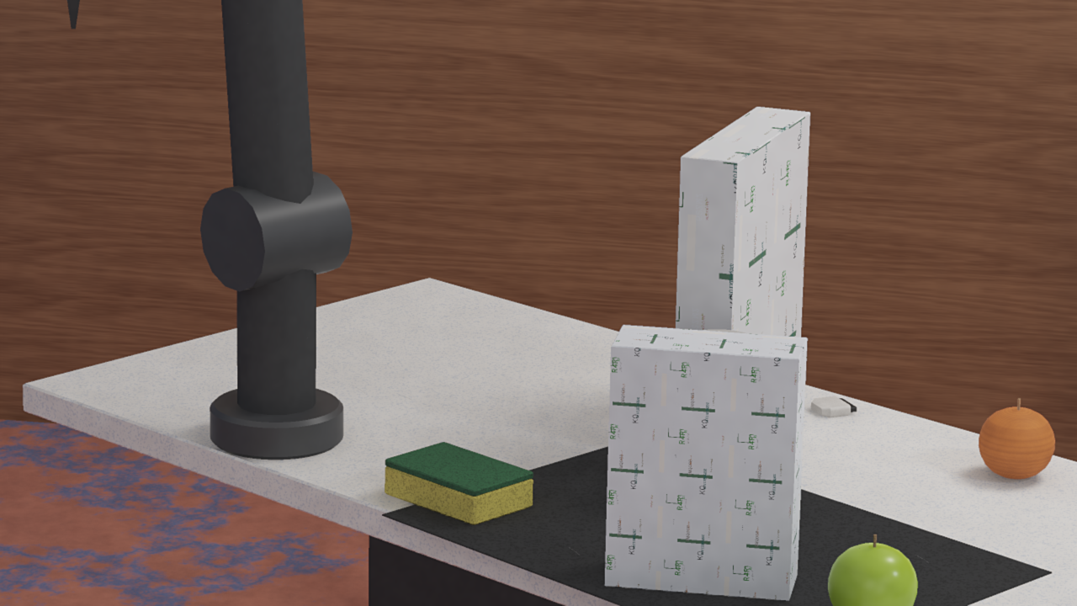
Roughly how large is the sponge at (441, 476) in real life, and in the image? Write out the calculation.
Physical size: about 13.1 cm
Endpoints: (386, 458), (529, 507)
Apparent size = sqrt((529 - 386)^2 + (507 - 458)^2) = 151 px
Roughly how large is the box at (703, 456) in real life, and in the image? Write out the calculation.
Physical size: about 21.0 cm
Endpoints: (698, 592), (709, 331)
Apparent size = sqrt((709 - 698)^2 + (592 - 331)^2) = 261 px
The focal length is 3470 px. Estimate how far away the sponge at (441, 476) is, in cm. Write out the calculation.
Distance from the camera = focal length * physical size / apparent size = 3470 * 13.1 / 151 = 301.0 cm
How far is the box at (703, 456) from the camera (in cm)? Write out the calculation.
Distance from the camera = focal length * physical size / apparent size = 3470 * 21.0 / 261 = 279.2 cm
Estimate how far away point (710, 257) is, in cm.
303.2
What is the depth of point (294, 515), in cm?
549.9
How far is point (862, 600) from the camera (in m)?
2.684
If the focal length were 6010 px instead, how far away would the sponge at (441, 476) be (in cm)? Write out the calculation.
Distance from the camera = focal length * physical size / apparent size = 6010 * 13.1 / 151 = 521.4 cm
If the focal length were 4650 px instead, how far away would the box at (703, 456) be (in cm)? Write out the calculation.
Distance from the camera = focal length * physical size / apparent size = 4650 * 21.0 / 261 = 374.1 cm
